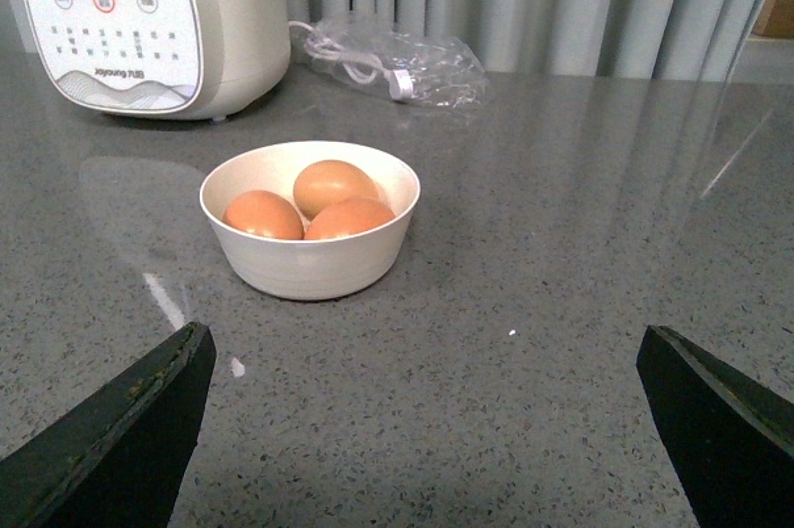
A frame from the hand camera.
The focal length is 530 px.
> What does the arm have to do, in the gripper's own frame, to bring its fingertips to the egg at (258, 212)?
6.8 cm to the left / 6.0 cm down / 15.9 cm forward
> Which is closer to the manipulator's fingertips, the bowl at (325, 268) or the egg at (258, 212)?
the bowl
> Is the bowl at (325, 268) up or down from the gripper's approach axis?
down
